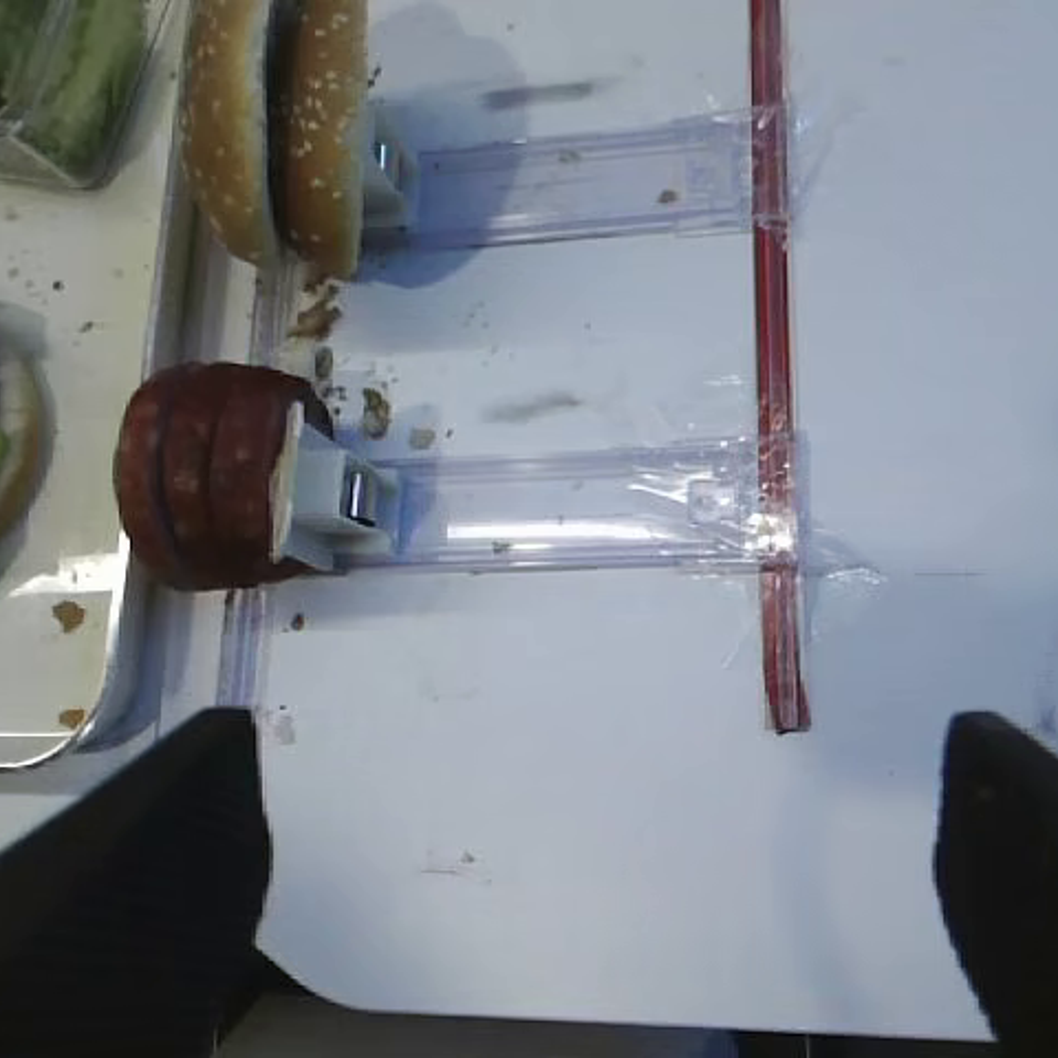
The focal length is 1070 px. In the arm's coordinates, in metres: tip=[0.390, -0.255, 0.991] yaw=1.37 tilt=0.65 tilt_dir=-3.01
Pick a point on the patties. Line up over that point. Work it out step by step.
Patties: at (203, 472)
Going straight down, the gripper lands at: (761, 770)
Offset right in the image: about -0.140 m
Offset up in the image: about 0.077 m
Image right, in the arm's axes = (cos(yaw), sin(yaw)) = (cos(1.37), sin(1.37)) = (0.199, 0.980)
Image up, in the arm's axes = (-sin(yaw), cos(yaw)) = (-0.980, 0.199)
Move = offset right * image right + offset up * image up = -0.140 * (0.199, 0.980) + 0.077 * (-0.980, 0.199) = (-0.103, -0.122) m
New position = tip + move = (0.390, -0.255) + (-0.103, -0.122) = (0.287, -0.377) m
Length of the move = sqrt((-0.103)^2 + (-0.122)^2) = 0.160 m
Lined up already (within 0.02 m)? 0.160 >= 0.02, so no
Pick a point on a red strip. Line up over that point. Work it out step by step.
Red strip: at (772, 331)
Going straight down, the gripper lands at: (761, 770)
Offset right in the image: about 0.007 m
Offset up in the image: about 0.130 m
Image right, in the arm's axes = (cos(yaw), sin(yaw)) = (cos(1.37), sin(1.37)) = (0.199, 0.980)
Image up, in the arm's axes = (-sin(yaw), cos(yaw)) = (-0.980, 0.199)
Move = offset right * image right + offset up * image up = 0.007 * (0.199, 0.980) + 0.130 * (-0.980, 0.199) = (-0.126, 0.033) m
New position = tip + move = (0.390, -0.255) + (-0.126, 0.033) = (0.264, -0.222) m
Length of the move = sqrt((-0.126)^2 + 0.033^2) = 0.130 m
Lined up already (within 0.02 m)? 0.130 >= 0.02, so no
